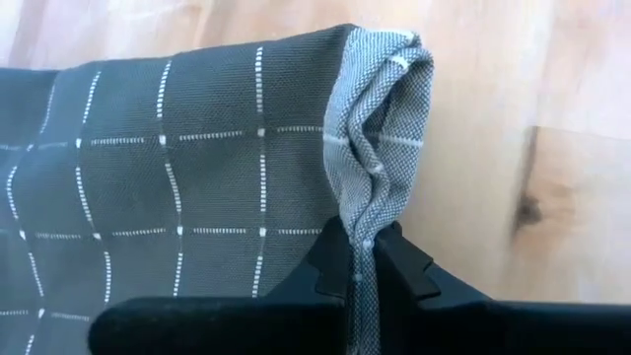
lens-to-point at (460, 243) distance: 103 millimetres
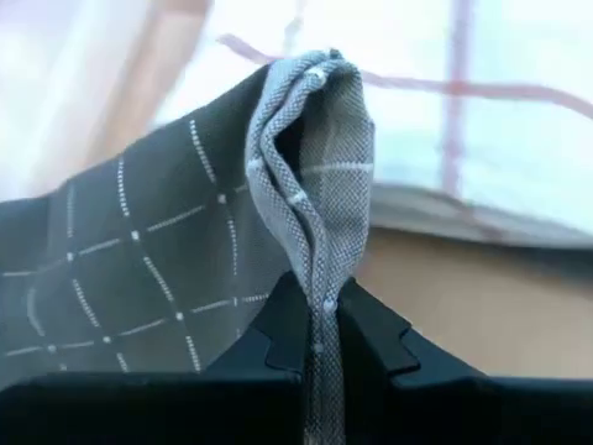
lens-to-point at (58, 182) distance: 195 millimetres
